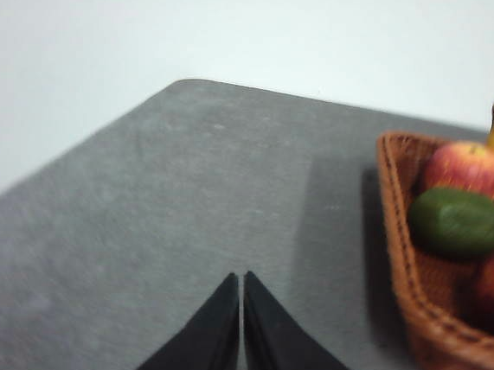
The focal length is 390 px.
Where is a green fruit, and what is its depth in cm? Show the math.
Location: (455, 223)
Edge pixels: (454, 257), (466, 191)
Size in the image = √((466 - 454)² + (257 - 191)²) = 67 px
Real size ≈ 5.5 cm
Depth = focal length × real size / size in the image = 390 × 5.5 / 67 = 32.0 cm
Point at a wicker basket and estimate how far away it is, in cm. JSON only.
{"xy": [469, 358], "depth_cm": 19.6}
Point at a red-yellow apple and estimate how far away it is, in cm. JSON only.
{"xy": [491, 297], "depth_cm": 24.3}
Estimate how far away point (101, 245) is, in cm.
30.8
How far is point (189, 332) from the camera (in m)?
0.087
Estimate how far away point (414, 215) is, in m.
0.327
